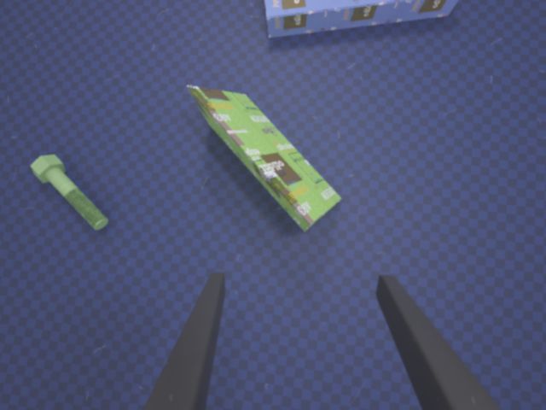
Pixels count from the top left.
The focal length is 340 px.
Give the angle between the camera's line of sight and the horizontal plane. About 81 deg.
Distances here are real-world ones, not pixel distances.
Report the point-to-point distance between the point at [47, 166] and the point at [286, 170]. About 24.5 centimetres.
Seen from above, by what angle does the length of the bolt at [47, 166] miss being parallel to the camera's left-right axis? About 44 deg.
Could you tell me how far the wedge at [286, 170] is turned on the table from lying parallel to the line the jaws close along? About 48 deg.
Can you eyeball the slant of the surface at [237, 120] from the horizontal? About 59 deg.
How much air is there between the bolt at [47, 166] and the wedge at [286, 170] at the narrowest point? About 14.4 centimetres.
